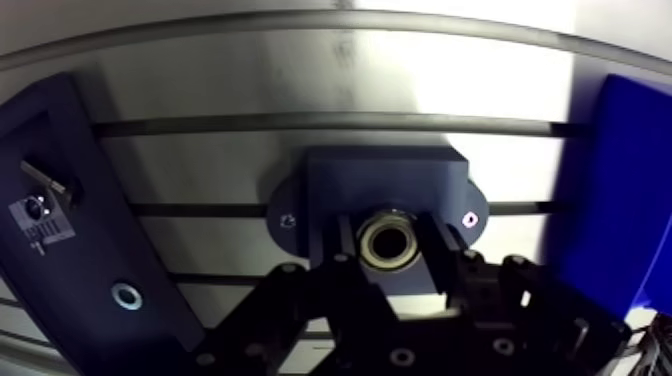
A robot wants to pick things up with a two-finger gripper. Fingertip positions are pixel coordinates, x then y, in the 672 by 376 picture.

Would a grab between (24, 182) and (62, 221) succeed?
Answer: Yes

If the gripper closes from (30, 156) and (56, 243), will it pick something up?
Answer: No

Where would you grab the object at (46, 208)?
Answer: [[21, 202], [64, 201]]

